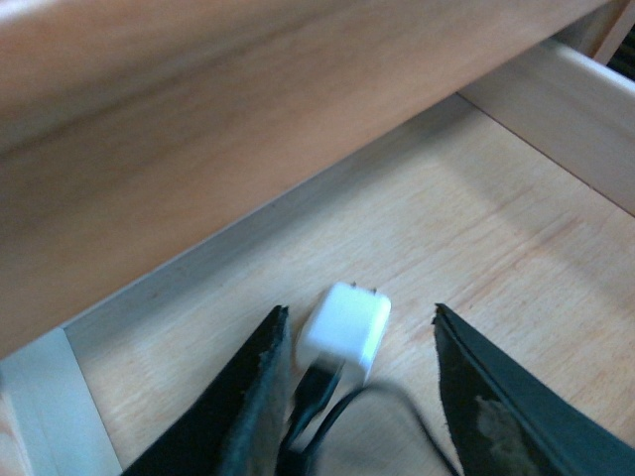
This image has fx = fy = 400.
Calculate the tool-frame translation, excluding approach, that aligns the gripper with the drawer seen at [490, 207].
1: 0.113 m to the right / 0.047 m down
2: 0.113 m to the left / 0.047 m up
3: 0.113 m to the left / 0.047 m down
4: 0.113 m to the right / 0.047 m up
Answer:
1
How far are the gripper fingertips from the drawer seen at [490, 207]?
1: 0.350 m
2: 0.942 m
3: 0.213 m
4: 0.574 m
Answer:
3
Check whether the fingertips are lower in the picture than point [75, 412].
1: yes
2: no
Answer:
2
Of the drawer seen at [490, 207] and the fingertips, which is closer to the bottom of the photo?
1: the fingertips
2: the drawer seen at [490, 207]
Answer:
1
